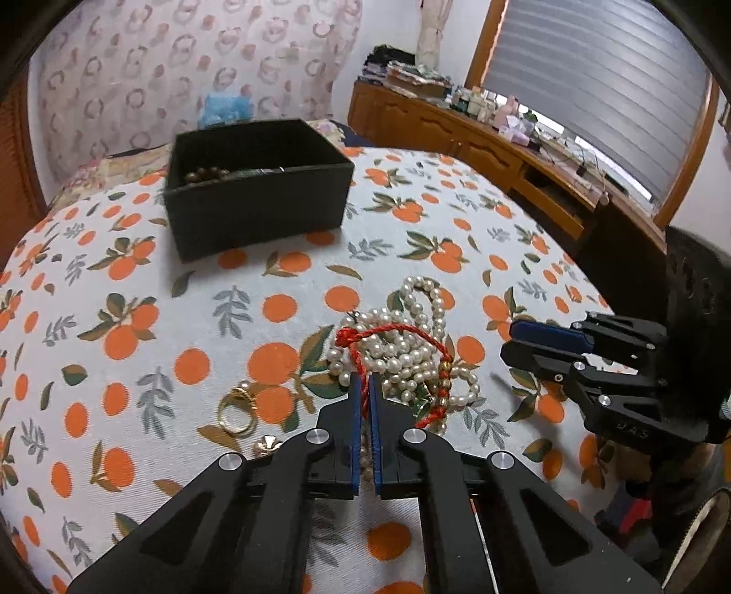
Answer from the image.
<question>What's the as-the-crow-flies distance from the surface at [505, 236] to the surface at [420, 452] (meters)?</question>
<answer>0.282 meters.</answer>
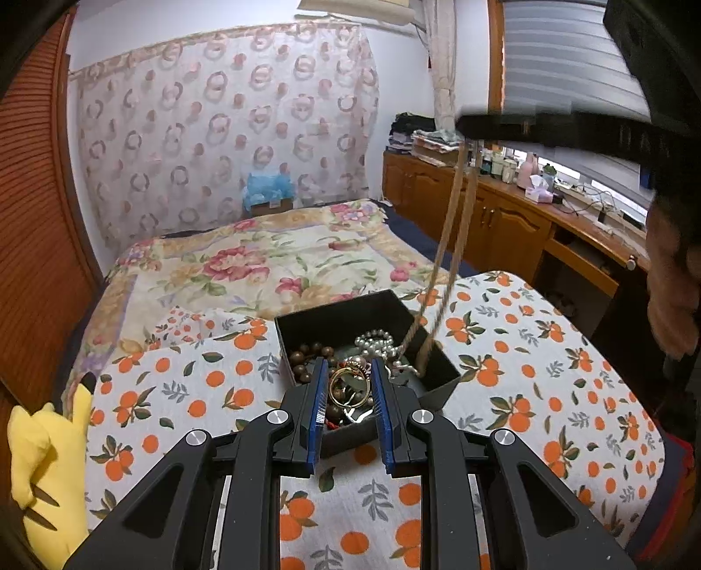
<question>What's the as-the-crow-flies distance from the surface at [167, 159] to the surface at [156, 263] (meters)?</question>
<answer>0.992 meters.</answer>
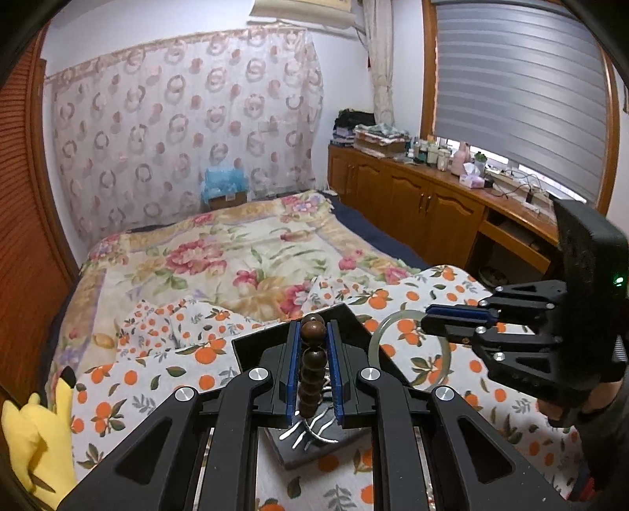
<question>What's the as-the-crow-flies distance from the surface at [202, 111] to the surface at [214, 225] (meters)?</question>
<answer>1.058 meters.</answer>
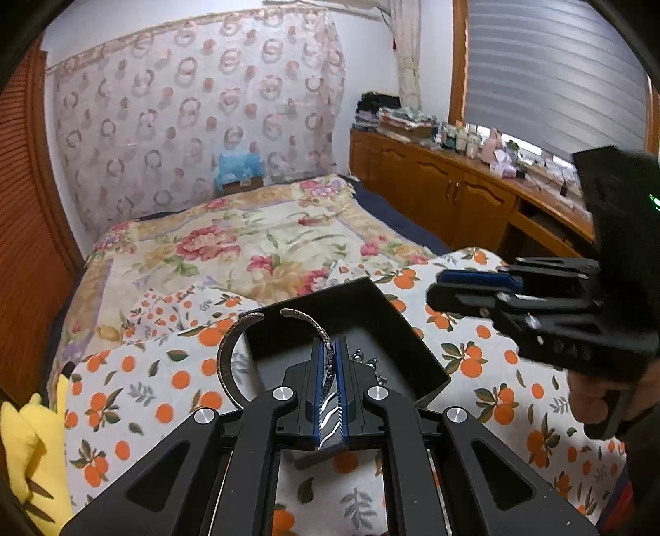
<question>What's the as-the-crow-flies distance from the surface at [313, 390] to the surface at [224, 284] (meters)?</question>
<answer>0.718 meters.</answer>
